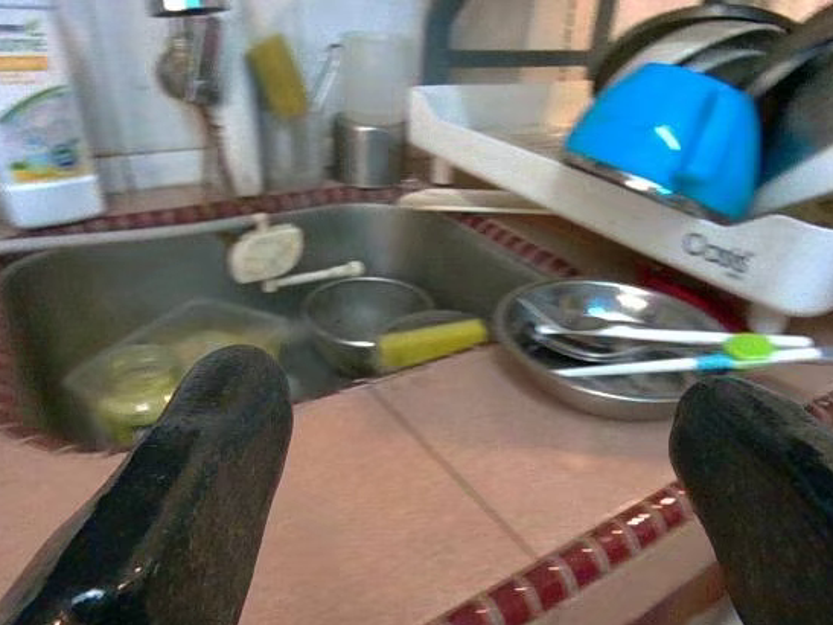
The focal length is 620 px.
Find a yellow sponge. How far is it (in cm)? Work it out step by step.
Position in the image: (273, 61)
Edges: (260, 85), (297, 70)
Apparent size = sqrt((297 - 260)^2 + (85 - 70)^2) = 40 px
Physical size: about 3.9 cm
Depth = focal length * physical size / apparent size = 620 * 3.9 / 40 = 60.5 cm
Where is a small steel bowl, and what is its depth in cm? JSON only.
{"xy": [347, 313], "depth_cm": 65.7}
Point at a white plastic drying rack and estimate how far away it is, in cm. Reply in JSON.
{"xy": [813, 255], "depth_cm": 35.2}
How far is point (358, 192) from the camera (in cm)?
66.2
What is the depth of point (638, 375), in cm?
35.0
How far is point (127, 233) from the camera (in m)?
0.519
